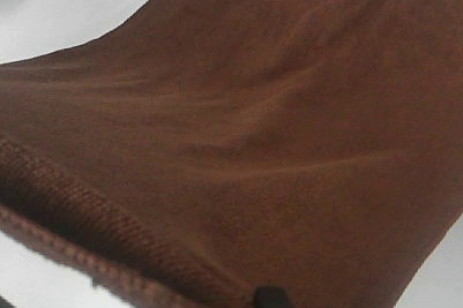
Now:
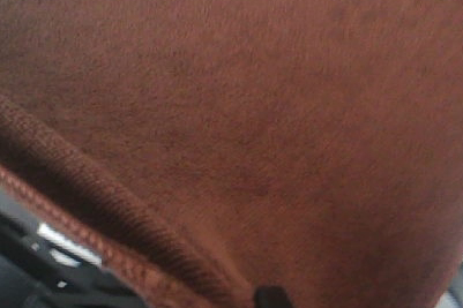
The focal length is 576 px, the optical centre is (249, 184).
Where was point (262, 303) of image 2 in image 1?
on the gripper
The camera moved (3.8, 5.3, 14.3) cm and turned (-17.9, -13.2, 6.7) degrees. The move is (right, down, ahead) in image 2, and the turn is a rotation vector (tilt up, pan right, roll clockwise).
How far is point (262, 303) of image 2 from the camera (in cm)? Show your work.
Same point in image 1: it moves with the camera, so can't triangulate
Depth by eye ≈ 10.9 cm
